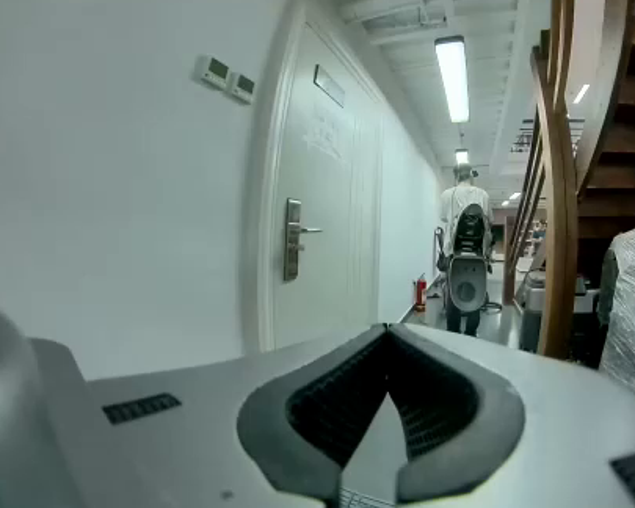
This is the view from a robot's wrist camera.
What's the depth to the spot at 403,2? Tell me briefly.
Relative to the camera, the spot at 403,2 sits at a depth of 36.7 in.
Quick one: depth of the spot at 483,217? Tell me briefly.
The spot at 483,217 appears at a camera distance of 71.9 in.
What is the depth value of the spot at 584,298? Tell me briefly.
Seen from the camera, the spot at 584,298 lies at a depth of 45.9 in.
